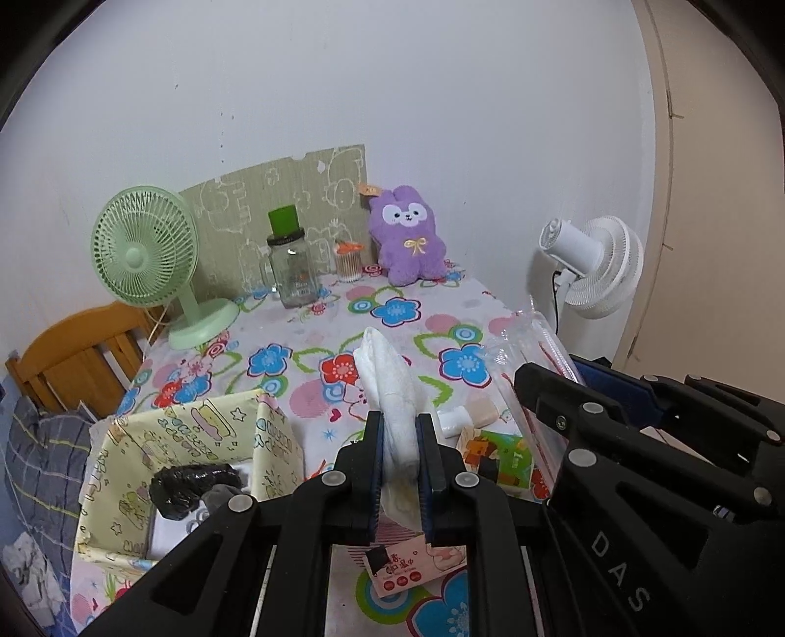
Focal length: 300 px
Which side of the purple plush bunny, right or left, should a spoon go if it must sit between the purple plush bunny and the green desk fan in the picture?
left
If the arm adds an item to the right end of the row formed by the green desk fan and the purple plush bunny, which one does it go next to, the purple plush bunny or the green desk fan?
the purple plush bunny
